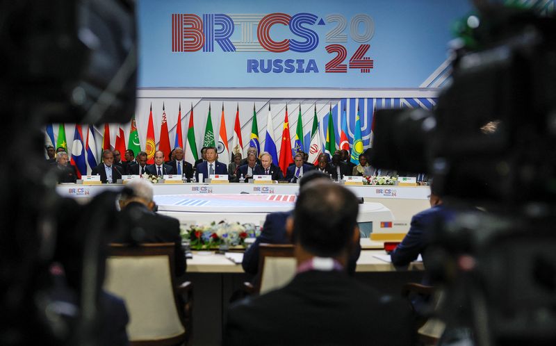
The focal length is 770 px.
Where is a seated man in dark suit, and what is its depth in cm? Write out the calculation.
Position in the image: (280, 235)
Edge pixels: (244, 254), (329, 180)
Apparent size = sqrt((329 - 244)**2 + (254 - 180)**2) = 113 px
True size ~ 71.6 cm
Depth = focal length * true size / apparent size = 770 * 71.6 / 113 = 487.9 cm
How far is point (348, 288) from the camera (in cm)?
371.1
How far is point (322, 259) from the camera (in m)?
3.750
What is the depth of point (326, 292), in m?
3.700
